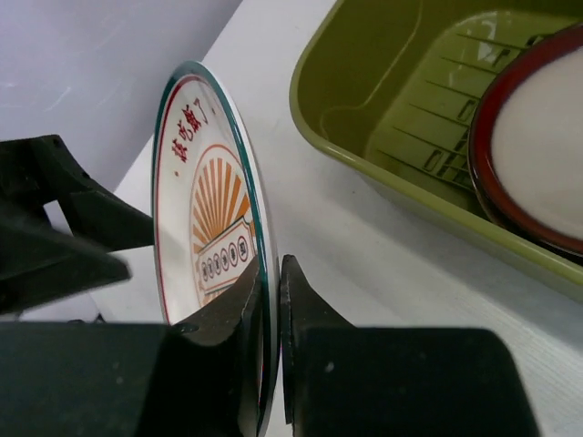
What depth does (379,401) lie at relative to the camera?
3.0 centimetres

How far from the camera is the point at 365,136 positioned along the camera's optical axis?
1.311 feet

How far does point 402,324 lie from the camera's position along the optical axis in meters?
0.360

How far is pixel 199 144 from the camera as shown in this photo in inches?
8.50

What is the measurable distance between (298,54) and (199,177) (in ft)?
1.314

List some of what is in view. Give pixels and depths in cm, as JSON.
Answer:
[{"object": "bin", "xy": [364, 73], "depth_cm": 35.7}]

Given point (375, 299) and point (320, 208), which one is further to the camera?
point (320, 208)

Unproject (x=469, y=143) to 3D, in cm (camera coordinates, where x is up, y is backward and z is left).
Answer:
(6.8, -29.8, -15.0)

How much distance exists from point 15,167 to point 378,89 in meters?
0.335

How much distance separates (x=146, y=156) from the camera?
0.663 meters

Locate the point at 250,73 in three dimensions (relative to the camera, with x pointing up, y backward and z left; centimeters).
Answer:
(24.9, -58.7, 6.9)

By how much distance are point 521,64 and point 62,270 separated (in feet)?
1.217

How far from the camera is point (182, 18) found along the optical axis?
2.109ft

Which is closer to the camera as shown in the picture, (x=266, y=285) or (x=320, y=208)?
(x=266, y=285)

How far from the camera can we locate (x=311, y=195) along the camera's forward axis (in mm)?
458

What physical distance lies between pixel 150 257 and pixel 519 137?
1.703 feet

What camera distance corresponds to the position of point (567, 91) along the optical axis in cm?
26.7

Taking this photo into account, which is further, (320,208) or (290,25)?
(290,25)
